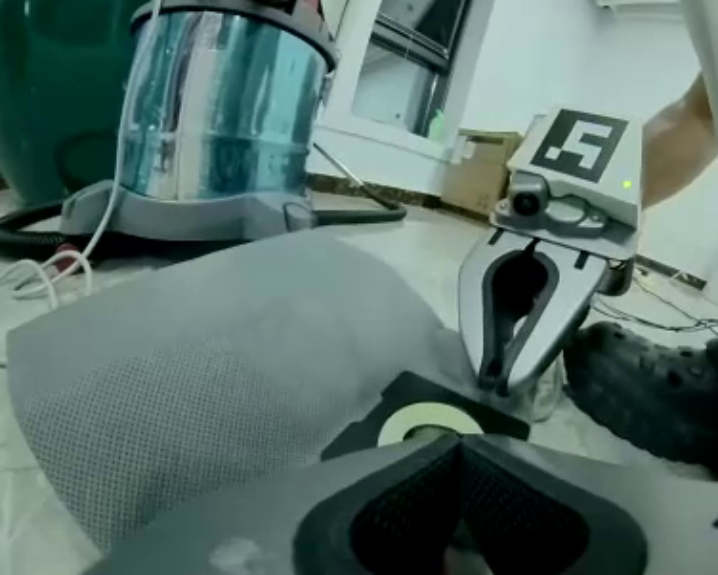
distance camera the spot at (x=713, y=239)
The distance from the camera to the spot at (x=713, y=239) is 1.11 m.
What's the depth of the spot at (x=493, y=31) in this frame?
The range from the camera to the spot at (x=493, y=31) is 1.41 m.
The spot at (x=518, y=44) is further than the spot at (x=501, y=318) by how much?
Behind the spot at (x=501, y=318), at a greater camera distance, sits the spot at (x=518, y=44), by 1.34 m.
